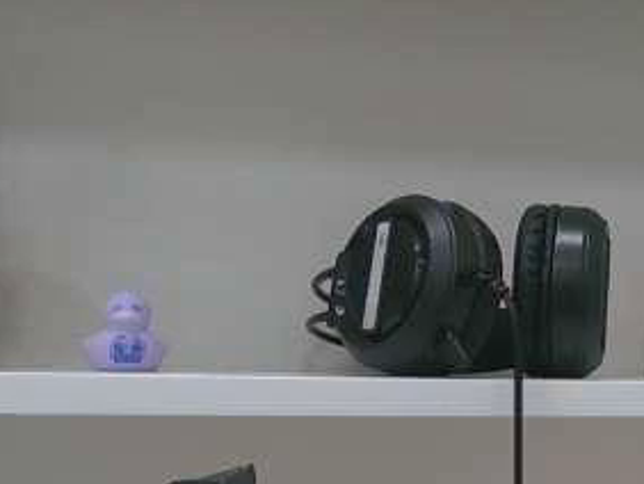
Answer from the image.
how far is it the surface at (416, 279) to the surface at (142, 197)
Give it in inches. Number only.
10.6

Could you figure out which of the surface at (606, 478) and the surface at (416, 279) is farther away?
surface at (606, 478)

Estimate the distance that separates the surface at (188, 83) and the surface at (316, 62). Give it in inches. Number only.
3.8

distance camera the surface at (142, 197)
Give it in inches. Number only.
25.8

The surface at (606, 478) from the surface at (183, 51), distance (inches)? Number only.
17.9

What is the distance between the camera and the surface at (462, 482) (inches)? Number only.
25.8

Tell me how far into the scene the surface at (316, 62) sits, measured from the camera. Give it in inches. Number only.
26.9

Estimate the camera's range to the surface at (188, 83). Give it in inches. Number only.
26.3

